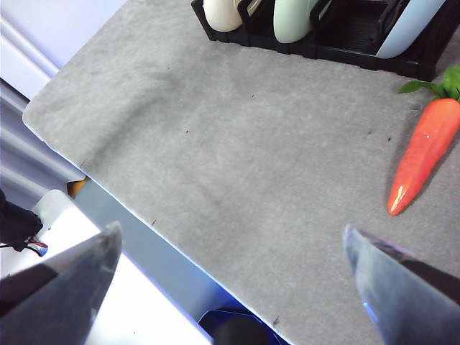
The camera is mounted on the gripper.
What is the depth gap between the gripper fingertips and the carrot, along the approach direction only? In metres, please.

0.217 meters

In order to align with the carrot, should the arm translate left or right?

right

